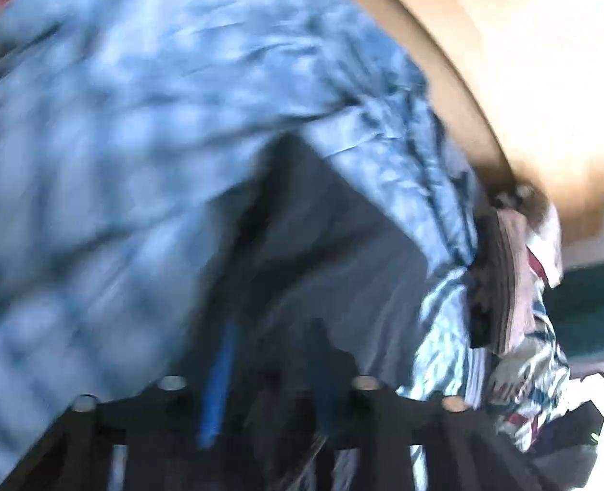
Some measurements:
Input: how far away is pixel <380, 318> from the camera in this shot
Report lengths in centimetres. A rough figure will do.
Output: 30 centimetres
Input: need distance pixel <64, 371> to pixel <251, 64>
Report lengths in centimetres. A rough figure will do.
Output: 29 centimetres
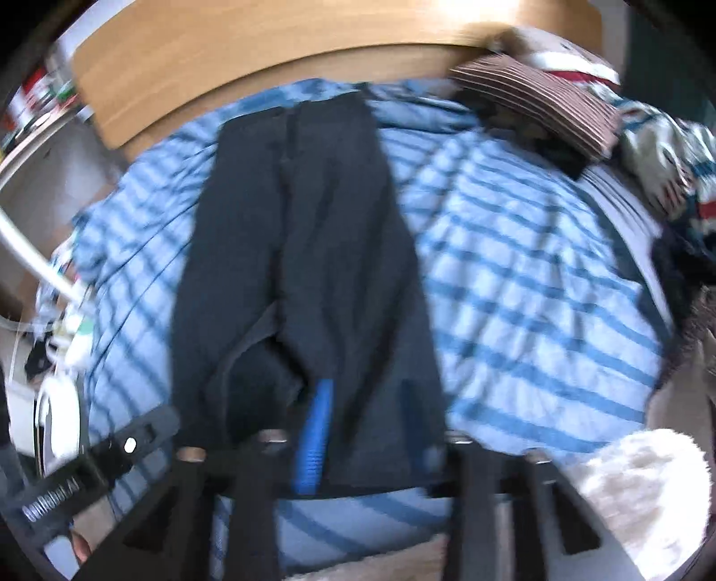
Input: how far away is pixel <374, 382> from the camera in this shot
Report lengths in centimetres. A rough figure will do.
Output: 19 centimetres
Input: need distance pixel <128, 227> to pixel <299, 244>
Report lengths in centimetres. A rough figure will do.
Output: 32 centimetres
